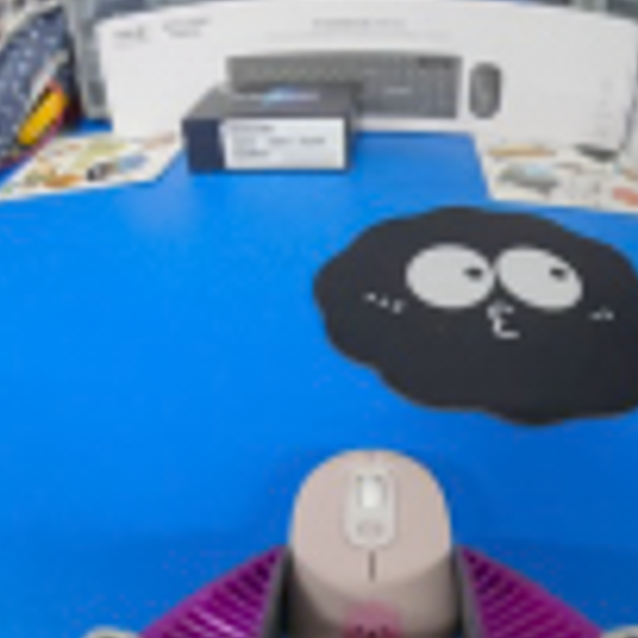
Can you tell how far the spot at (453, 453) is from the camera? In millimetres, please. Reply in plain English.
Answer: I'd say 234 millimeters.
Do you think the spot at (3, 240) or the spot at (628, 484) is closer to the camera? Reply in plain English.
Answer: The spot at (628, 484) is nearer.
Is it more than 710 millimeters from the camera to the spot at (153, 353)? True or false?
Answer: false
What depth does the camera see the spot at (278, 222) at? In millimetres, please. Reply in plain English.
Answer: I'd estimate 396 millimeters.
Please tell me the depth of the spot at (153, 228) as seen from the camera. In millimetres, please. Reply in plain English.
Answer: That's 408 millimeters.
